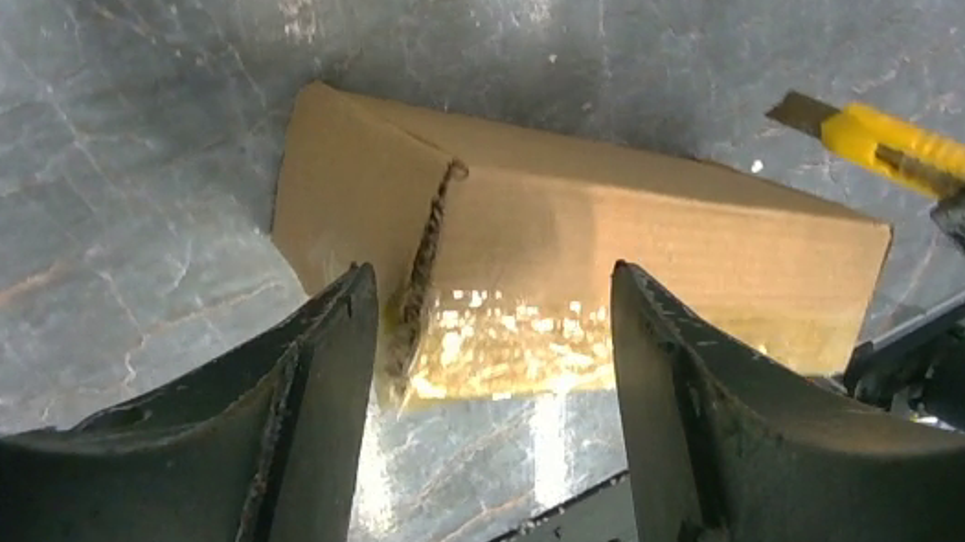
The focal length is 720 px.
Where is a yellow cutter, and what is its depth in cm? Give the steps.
Location: (901, 151)
Edge pixels: (915, 188), (935, 135)
Apparent span = √((935 - 915)² + (188 - 135)²) = 57 px
Real span ≈ 1.7 cm
Depth = focal length · real span / apparent span = 720 · 1.7 / 57 = 21.5 cm
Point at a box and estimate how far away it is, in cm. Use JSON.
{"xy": [493, 228], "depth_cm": 15.0}
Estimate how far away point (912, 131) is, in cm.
21.6
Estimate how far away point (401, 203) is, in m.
0.156
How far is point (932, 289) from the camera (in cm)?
48.5
